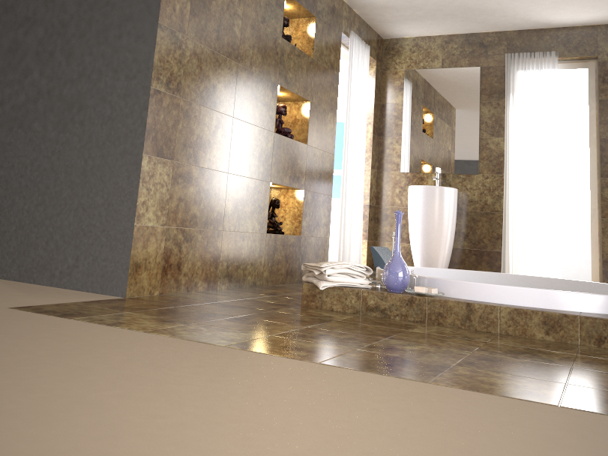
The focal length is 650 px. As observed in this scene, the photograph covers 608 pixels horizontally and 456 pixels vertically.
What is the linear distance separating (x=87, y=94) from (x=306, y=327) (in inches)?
69.9

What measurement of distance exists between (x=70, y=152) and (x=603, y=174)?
4.63 metres

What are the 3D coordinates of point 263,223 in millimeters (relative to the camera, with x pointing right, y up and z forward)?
(-281, 38, 4557)

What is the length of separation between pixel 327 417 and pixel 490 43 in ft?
18.4

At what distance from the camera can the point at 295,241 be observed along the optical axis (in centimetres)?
505

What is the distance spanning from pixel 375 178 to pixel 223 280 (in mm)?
3001

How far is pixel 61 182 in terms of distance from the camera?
138 inches

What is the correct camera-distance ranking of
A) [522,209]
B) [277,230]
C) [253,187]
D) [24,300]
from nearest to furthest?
[24,300] → [253,187] → [277,230] → [522,209]

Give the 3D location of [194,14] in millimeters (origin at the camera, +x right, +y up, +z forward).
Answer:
(-634, 1224, 3589)

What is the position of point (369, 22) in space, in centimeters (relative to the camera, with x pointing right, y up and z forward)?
(67, 204, 628)

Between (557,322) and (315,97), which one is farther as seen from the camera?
(315,97)

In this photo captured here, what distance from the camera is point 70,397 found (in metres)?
1.46

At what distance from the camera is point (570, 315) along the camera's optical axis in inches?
120

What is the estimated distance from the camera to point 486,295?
3.31 metres

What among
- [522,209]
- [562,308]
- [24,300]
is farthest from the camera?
[522,209]

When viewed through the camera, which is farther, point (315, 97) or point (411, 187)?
point (411, 187)

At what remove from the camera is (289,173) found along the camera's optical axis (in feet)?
16.0

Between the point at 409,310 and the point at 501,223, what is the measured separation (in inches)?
128

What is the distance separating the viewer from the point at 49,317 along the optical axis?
2.49 m

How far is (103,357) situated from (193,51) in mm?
2194

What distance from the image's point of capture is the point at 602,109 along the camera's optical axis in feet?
19.4

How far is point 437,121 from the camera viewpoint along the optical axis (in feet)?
21.4

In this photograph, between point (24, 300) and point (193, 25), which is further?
point (193, 25)
